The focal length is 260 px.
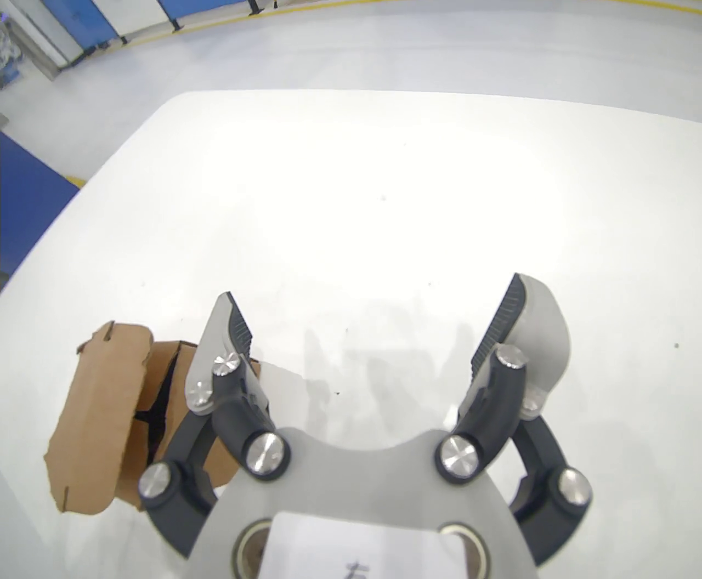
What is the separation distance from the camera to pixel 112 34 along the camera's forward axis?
11.183 ft

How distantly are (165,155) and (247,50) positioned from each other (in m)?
2.69

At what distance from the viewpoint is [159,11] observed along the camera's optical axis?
120.99 inches

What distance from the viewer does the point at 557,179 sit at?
241mm

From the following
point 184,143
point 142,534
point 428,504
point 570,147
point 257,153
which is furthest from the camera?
point 184,143

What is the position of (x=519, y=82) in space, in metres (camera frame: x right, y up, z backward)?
(0.817, 0.999, -1.308)

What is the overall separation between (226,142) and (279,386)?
359 mm

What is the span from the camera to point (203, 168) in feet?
1.18

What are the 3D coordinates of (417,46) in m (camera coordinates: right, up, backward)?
(0.372, 1.498, -1.658)

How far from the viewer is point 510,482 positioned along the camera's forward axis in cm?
15.2

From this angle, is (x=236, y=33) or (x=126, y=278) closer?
(x=126, y=278)

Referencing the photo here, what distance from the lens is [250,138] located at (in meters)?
0.37

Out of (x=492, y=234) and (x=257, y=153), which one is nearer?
(x=492, y=234)

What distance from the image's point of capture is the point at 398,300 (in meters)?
0.22

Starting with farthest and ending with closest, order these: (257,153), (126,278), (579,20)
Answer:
(579,20) > (257,153) > (126,278)

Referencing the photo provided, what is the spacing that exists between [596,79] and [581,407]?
180.9cm

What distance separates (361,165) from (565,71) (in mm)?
1708

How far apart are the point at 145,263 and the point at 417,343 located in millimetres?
320

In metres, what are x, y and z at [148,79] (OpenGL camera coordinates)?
(-2.178, 2.033, -2.491)

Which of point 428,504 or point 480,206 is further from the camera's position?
point 480,206

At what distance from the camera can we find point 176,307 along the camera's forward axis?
0.26 meters

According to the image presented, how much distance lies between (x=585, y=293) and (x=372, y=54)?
215.6 centimetres

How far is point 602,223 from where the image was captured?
0.701 feet
